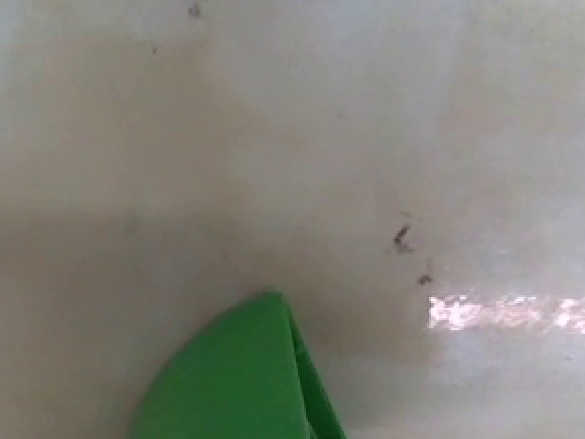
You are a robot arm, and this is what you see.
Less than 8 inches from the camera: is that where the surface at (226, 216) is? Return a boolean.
True

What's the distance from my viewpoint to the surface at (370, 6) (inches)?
3.3 inches

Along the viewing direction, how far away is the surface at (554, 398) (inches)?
4.3 inches

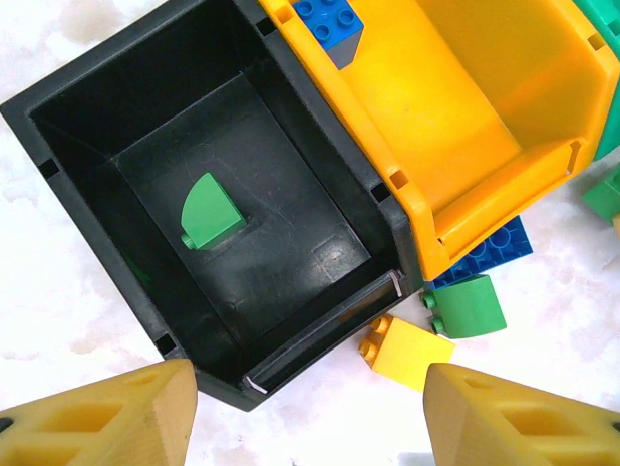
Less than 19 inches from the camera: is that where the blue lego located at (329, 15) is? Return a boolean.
True

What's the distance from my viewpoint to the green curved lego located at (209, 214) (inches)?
8.4 inches

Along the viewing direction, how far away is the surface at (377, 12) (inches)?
10.1 inches

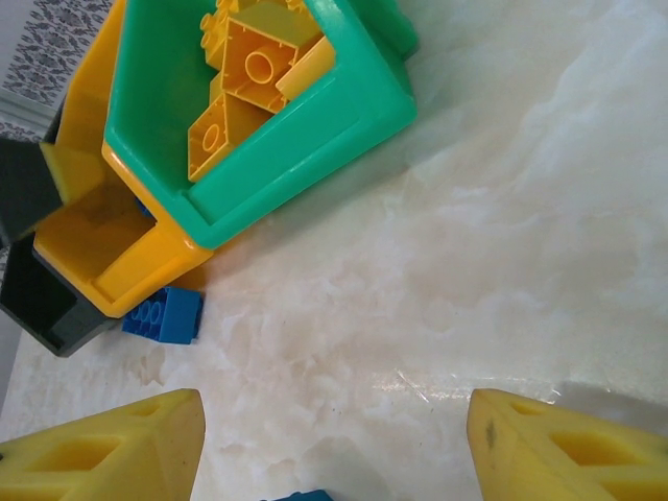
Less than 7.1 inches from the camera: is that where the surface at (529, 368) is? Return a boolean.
True

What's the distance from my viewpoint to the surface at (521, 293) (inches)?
4.7 inches

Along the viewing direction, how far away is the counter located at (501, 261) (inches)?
5.0 inches

